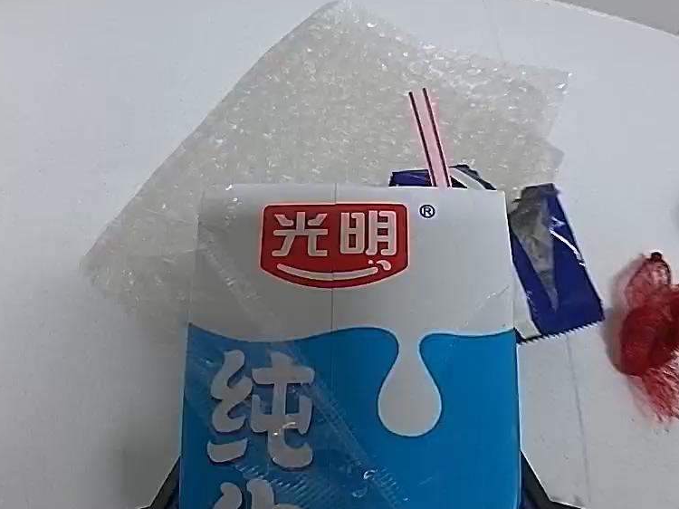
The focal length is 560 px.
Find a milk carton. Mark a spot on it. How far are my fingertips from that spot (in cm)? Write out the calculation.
Where the fingertips would meet: pixel (346, 475), depth ≈ 13.1 cm
Milk carton: pixel (349, 414), depth ≈ 9.8 cm
Ahead = object depth − fingertip depth = 9.8 − 13.1 = -3.3 cm
Right of the fingertips ≈ 0.1 cm
Down from the fingertips ≈ -2.0 cm
Distance = √(ahead² + right² + down²) = √((-3.3)² + 0.1² + (-2.0)²) = 3.9 cm
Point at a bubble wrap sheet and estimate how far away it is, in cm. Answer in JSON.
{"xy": [319, 111], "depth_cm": 28.7}
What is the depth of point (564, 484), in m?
0.218
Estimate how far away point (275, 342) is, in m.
0.102
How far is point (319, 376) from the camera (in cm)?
10.0
